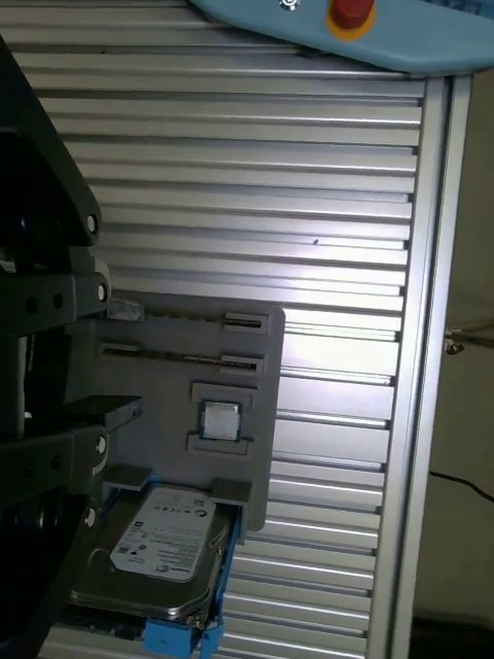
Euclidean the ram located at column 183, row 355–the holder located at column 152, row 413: 62 millimetres
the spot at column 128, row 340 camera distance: 369 millimetres
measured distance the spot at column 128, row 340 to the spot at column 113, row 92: 228 millimetres
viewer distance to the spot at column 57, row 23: 369 millimetres
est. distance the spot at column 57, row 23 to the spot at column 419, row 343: 438 millimetres
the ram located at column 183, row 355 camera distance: 363 millimetres
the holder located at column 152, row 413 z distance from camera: 372 millimetres
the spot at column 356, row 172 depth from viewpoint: 350 millimetres
